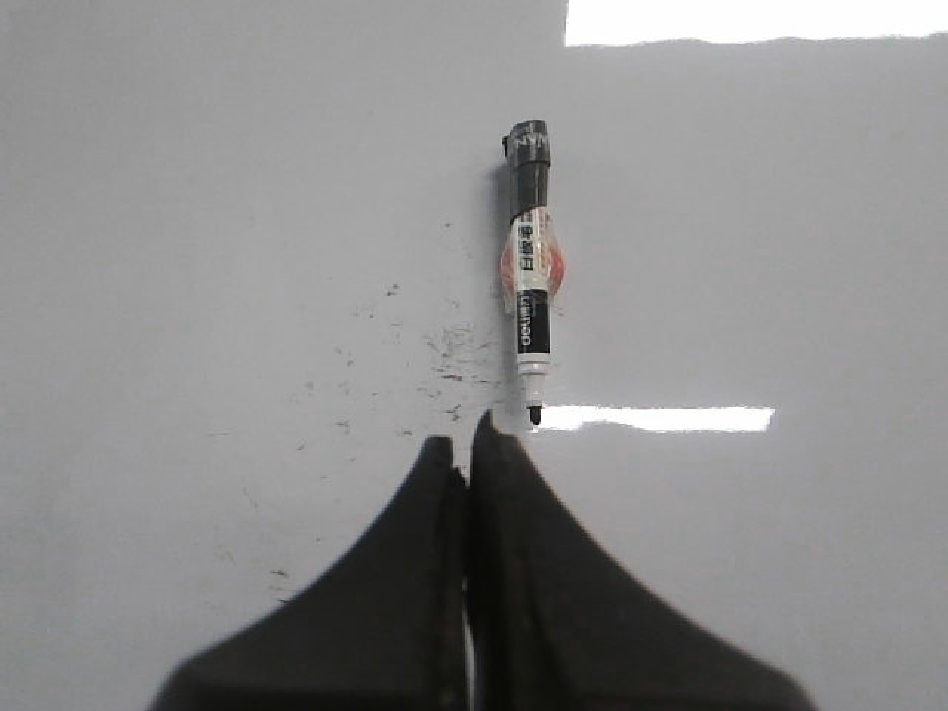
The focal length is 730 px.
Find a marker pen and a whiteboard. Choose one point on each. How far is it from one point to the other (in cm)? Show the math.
Marker pen: at (532, 289), depth ≈ 31.8 cm
Whiteboard: at (179, 222), depth ≈ 35.1 cm
Gap across the image ≈ 16.9 cm
Depth gap = 35.1 − 31.8 = 3.3 cm
Distance = √(gap across the image² + depth gap²) = √(16.9² + 3.3²) = 17.2 cm
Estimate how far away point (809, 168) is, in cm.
35.3
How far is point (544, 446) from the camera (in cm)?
33.1
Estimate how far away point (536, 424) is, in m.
0.311
